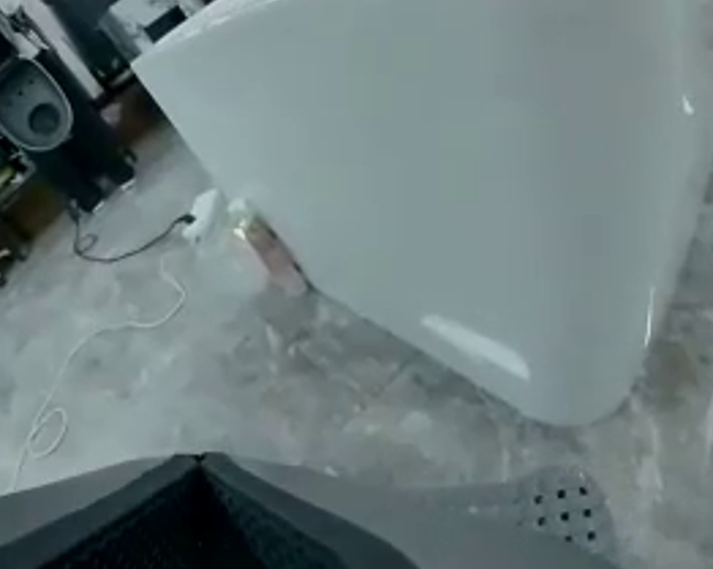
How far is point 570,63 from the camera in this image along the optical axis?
0.693 ft

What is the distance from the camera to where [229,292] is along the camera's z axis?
1011 millimetres

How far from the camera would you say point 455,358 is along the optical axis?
63.3 centimetres

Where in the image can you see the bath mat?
(572, 510)

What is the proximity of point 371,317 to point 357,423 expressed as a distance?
19.9cm

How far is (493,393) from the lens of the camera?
0.630 meters

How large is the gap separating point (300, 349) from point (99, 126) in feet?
6.057

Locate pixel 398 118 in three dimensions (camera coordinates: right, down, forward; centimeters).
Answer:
(3.8, -13.0, 32.7)

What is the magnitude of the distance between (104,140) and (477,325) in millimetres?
2130

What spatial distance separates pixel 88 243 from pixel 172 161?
58.5 centimetres

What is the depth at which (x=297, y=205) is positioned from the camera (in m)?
0.613

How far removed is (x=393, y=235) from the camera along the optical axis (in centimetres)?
48.6

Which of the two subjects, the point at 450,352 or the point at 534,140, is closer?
the point at 534,140

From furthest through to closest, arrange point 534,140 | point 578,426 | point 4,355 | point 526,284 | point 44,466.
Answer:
point 4,355
point 44,466
point 578,426
point 526,284
point 534,140

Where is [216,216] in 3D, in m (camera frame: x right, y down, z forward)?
(-0.448, -0.222, 1.286)

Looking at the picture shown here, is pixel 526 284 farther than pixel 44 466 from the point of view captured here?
No

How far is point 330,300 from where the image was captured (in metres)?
0.876

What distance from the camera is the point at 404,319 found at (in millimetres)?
676
